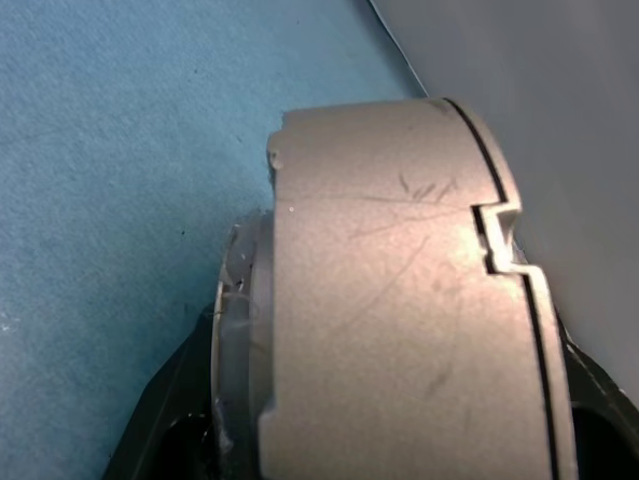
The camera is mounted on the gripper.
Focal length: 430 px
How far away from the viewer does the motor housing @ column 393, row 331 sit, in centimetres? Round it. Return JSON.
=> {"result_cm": 6}
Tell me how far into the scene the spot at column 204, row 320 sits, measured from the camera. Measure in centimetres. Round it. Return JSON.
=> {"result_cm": 9}
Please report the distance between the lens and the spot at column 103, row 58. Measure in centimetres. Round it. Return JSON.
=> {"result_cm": 12}
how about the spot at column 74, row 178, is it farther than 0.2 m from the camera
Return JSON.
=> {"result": false}
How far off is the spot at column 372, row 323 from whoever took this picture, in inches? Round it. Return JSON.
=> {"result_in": 2}
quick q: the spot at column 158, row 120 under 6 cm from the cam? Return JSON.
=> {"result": false}
